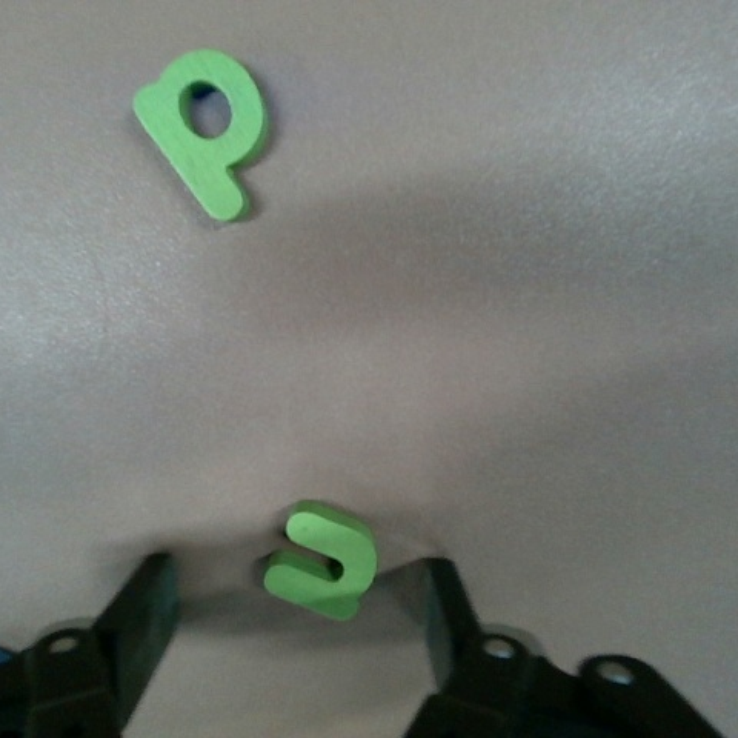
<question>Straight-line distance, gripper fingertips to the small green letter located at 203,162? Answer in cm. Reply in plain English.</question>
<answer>Distance from the fingertips to the small green letter located at 203,162: 11.6 centimeters.</answer>
